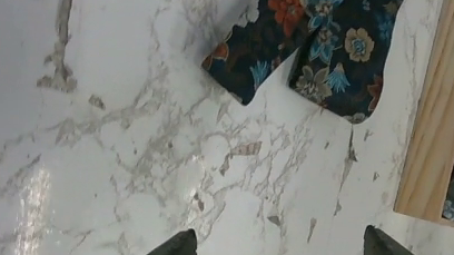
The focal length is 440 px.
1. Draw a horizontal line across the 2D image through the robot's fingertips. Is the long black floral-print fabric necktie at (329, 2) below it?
No.
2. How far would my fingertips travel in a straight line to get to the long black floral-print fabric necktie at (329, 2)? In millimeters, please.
214 millimeters.
